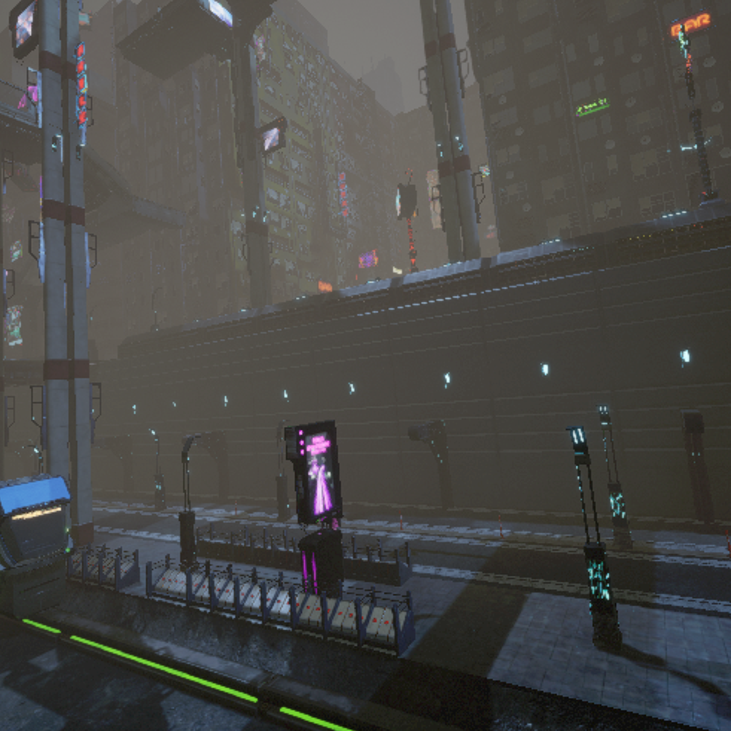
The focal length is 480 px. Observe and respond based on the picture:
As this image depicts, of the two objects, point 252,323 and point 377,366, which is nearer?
point 377,366

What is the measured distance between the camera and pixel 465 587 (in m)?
17.1

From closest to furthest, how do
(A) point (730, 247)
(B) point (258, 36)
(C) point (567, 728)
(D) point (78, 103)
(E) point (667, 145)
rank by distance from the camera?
(C) point (567, 728) < (A) point (730, 247) < (D) point (78, 103) < (E) point (667, 145) < (B) point (258, 36)

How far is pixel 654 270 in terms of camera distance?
22.3m

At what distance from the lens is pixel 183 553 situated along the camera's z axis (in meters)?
21.1

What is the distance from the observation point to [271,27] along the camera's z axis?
63.2 metres

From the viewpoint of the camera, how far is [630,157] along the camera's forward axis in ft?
107

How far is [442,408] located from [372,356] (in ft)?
18.5

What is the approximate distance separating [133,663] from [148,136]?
60765mm

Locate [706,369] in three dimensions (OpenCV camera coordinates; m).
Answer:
(15.40, 0.13, 21.59)

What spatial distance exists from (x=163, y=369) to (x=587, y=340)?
33398 millimetres

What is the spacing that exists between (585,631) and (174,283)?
54971mm

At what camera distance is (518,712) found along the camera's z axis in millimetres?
11327

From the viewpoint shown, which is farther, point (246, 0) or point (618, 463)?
point (246, 0)

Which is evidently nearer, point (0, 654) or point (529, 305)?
point (0, 654)

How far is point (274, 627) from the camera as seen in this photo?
1541 cm

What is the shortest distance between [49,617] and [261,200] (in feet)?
109

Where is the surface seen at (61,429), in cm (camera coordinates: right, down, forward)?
(-1632, 335, 2587)

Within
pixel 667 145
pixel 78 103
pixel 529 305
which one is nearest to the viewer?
pixel 529 305

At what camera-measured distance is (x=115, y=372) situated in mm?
44733

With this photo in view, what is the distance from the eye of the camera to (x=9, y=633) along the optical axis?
63.5 feet

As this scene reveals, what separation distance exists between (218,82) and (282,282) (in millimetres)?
24403

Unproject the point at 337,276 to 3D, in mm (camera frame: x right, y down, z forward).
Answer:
(-4248, -13682, 71111)
